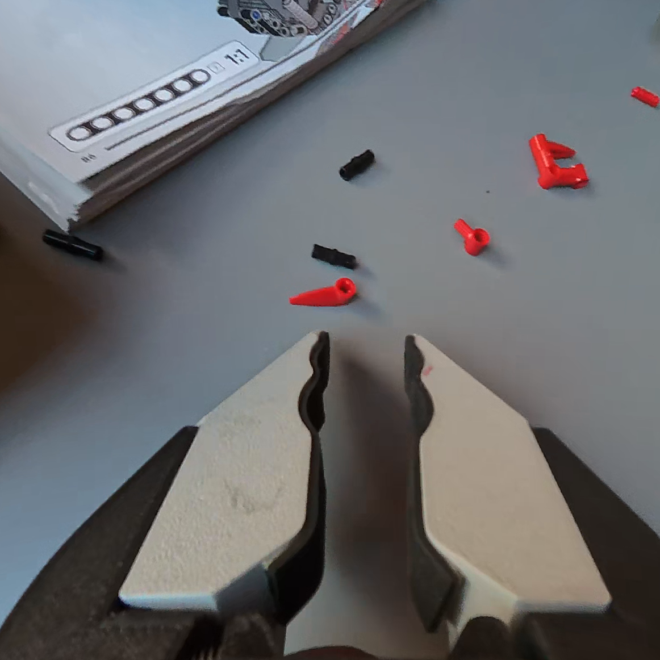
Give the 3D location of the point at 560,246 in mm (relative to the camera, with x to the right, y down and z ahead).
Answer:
(103, -35, 200)

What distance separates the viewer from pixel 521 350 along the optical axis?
178 millimetres

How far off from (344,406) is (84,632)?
106 millimetres

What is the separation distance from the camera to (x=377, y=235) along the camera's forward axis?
0.183 metres

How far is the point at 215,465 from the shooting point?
0.085 m

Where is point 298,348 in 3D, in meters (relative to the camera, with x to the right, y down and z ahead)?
(-0.008, 0.006, 0.122)

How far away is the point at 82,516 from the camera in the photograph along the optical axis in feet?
0.430

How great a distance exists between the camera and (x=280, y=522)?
0.072 metres

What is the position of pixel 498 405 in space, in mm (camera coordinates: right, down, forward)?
(38, 17, 97)

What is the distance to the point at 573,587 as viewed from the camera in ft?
0.191

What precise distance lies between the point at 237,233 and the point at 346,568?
0.120m

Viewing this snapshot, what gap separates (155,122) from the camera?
16.5 centimetres

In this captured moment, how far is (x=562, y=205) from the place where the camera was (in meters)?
0.208

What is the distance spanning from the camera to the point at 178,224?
16.9 centimetres
